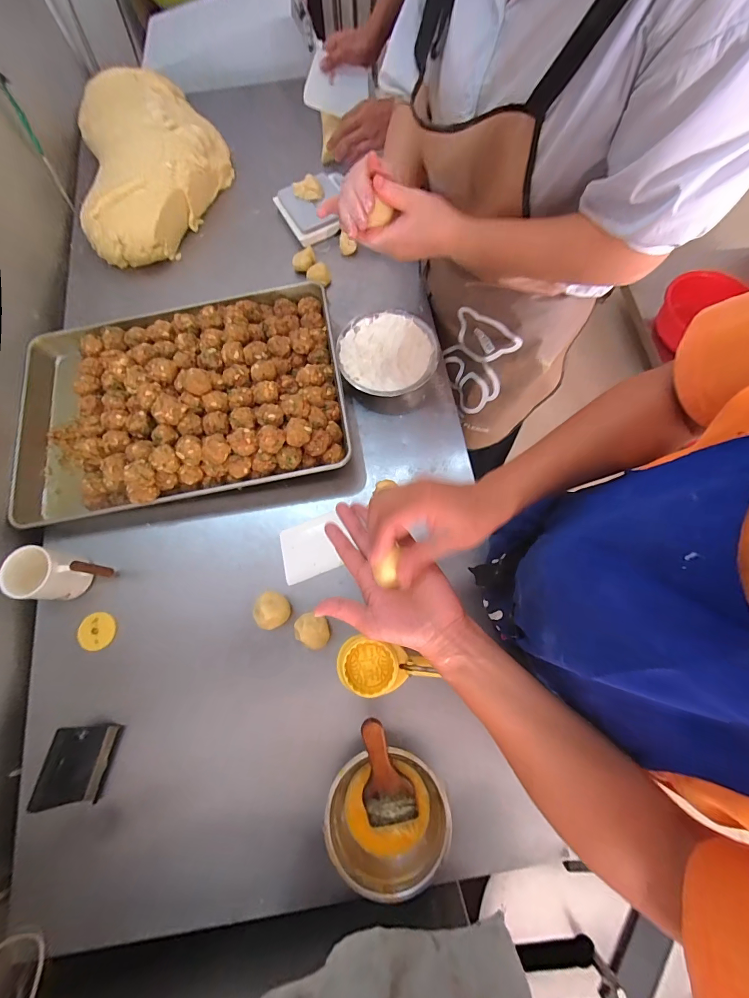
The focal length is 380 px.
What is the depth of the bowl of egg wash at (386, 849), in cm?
53.0
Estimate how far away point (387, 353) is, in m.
0.71
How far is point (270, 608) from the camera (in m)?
0.58
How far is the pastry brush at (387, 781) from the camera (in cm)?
52.7
